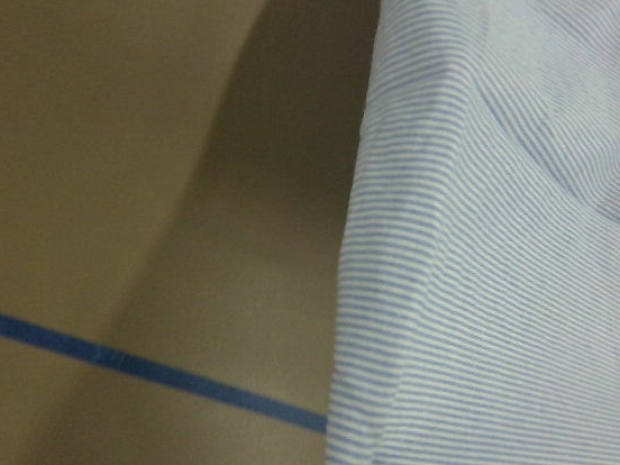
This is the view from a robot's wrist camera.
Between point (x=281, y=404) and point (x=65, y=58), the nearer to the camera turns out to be point (x=65, y=58).
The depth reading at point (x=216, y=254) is 26.6 centimetres.
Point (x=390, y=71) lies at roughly 16.9 centimetres from the camera.
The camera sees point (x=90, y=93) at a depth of 23.7 centimetres.
